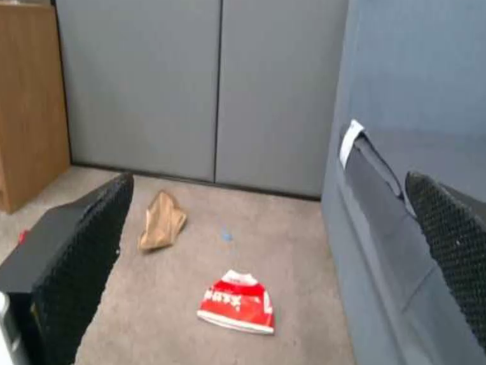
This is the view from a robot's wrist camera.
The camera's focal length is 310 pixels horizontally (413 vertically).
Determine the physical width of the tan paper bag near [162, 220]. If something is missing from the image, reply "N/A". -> About 11.1 cm.
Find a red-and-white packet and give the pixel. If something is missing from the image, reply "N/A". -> [236, 301]
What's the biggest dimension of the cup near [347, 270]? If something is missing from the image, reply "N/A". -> N/A
